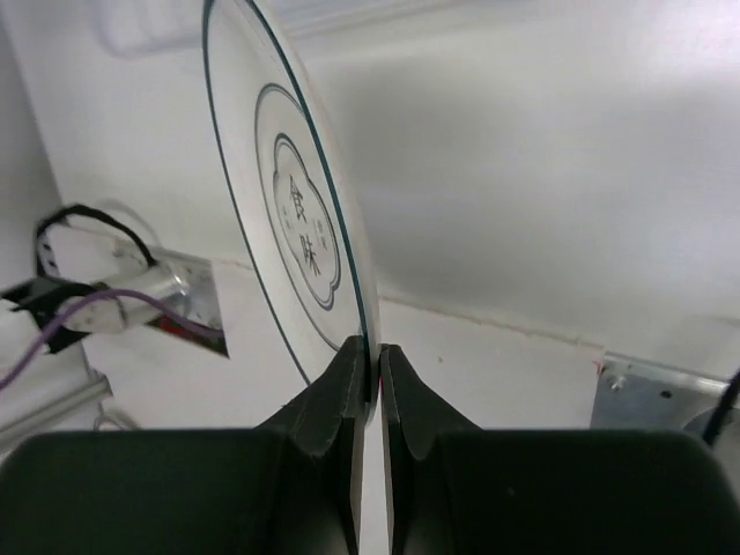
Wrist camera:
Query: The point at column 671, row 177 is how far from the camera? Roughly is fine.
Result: roughly 0.26m
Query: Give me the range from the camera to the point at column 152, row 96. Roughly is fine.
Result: roughly 0.47m
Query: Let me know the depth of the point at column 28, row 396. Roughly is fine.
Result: roughly 0.77m
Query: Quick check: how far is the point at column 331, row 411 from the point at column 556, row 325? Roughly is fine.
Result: roughly 0.28m
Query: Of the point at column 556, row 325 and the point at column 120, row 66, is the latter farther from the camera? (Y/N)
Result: Y
